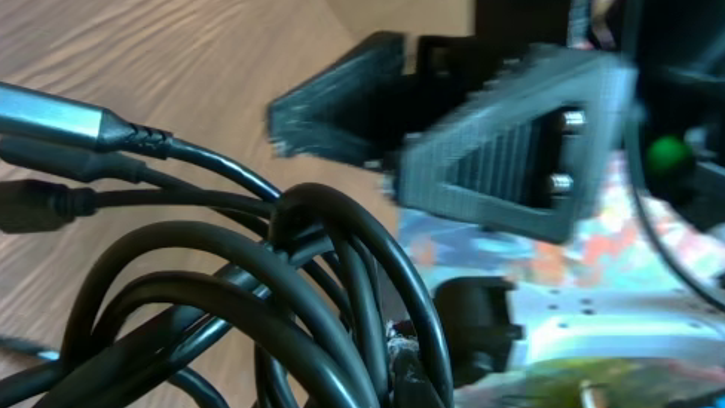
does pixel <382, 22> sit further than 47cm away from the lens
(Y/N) Y
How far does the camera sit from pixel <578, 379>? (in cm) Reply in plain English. 144.0cm, roughly.
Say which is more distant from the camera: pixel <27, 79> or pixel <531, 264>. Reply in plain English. Pixel <531, 264>.
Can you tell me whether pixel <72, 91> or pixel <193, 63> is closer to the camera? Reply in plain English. It's pixel <72, 91>.
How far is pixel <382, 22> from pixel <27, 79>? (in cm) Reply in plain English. Somewhere around 60.5cm.
